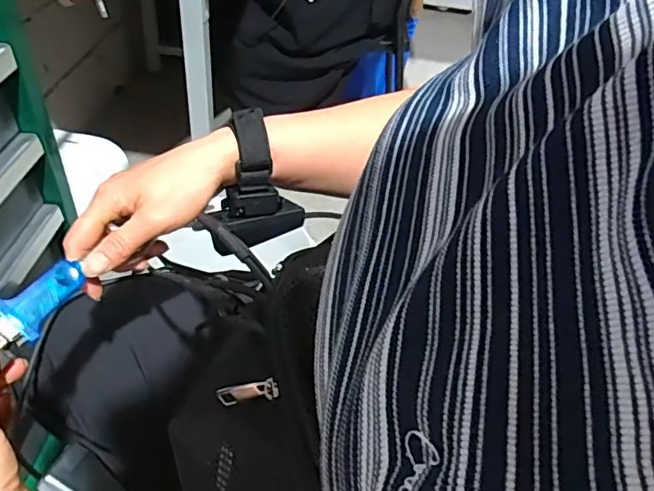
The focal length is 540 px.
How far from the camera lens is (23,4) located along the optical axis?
1331 millimetres

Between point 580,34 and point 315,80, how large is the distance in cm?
115.6

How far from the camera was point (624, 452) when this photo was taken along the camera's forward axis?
0.440 feet

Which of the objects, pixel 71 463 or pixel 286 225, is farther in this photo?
pixel 286 225

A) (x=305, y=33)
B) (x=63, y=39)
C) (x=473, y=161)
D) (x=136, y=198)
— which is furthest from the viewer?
(x=63, y=39)

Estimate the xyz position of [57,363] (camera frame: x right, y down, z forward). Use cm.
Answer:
(-28.2, 12.4, 55.8)

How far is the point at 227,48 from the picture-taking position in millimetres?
1257

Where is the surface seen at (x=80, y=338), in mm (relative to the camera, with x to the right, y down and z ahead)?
(-248, 93, 536)

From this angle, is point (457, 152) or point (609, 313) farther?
point (457, 152)

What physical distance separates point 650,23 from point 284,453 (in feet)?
0.785

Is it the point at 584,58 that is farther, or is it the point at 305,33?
the point at 305,33

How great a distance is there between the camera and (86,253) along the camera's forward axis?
0.378 metres

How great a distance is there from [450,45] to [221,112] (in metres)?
1.465

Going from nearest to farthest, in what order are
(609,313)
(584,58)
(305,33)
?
1. (609,313)
2. (584,58)
3. (305,33)

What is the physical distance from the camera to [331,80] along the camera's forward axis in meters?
1.309

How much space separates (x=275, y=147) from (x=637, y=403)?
30.0 cm

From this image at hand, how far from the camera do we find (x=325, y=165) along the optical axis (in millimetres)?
407

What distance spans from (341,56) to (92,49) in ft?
2.789

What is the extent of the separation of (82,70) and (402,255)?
1.673 metres

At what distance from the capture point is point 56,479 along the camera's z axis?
0.291 meters

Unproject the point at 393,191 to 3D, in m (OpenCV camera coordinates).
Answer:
(0.031, -0.025, 0.252)

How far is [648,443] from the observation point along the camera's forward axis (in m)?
0.132

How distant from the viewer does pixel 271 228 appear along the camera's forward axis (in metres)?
0.409
